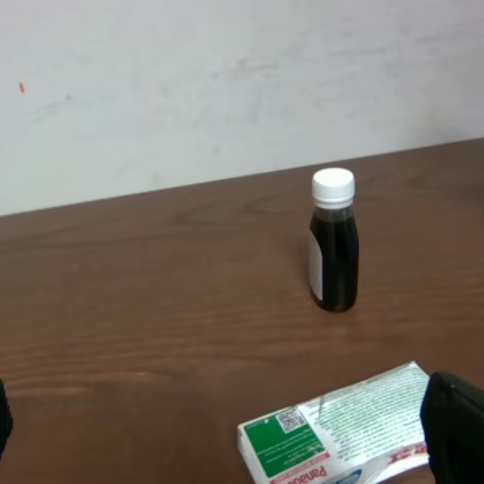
**Question:** Does the bottle measure narrower than 5cm? Yes or no?
**Answer:** Yes.

**Question:** In which horizontal direction must the bottle be translated to be centred in the frame?
**Answer:** Left.

